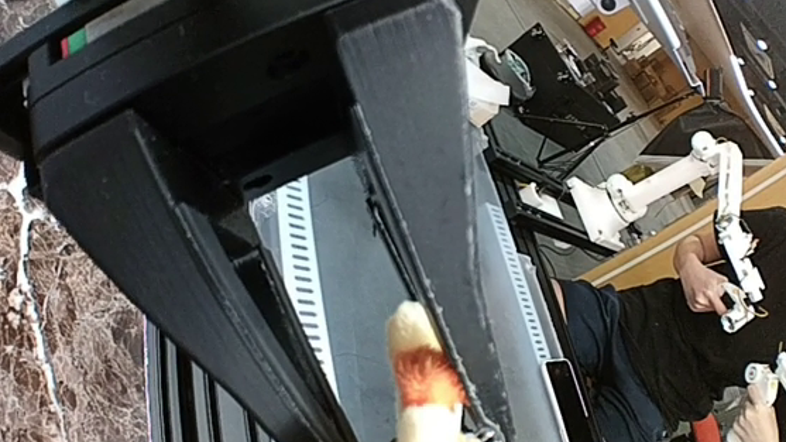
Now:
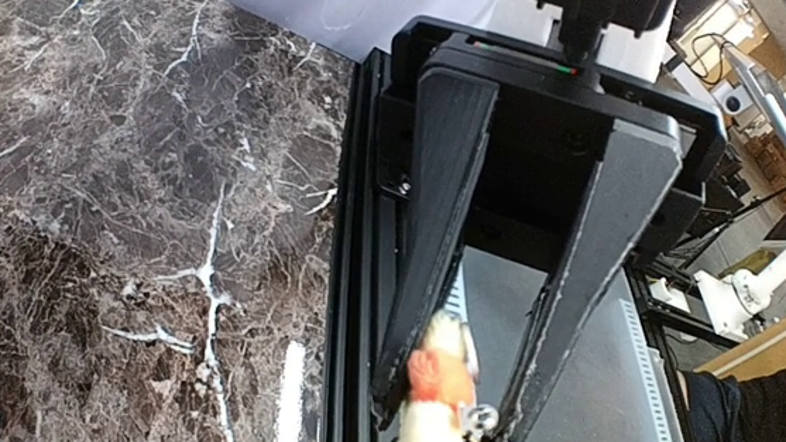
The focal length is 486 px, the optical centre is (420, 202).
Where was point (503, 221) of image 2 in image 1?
moved
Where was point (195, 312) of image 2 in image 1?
[6, 232]
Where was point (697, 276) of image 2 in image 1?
[570, 182]
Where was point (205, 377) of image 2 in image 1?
[18, 305]
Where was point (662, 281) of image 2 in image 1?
[532, 186]
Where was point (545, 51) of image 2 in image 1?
moved
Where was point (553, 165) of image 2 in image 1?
moved
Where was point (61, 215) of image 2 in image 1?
out of view
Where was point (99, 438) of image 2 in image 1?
out of view
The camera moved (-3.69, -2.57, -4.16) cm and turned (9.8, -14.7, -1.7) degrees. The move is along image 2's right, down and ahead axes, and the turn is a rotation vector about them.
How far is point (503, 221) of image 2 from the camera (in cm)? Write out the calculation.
Same point in image 1: it moved, so can't triangulate
Depth by eye ~ 15.5 cm
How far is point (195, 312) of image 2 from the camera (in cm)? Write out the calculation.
Same point in image 1: (6, 232)
Lens distortion: too large to triangulate
Depth by eye ~ 34.3 cm
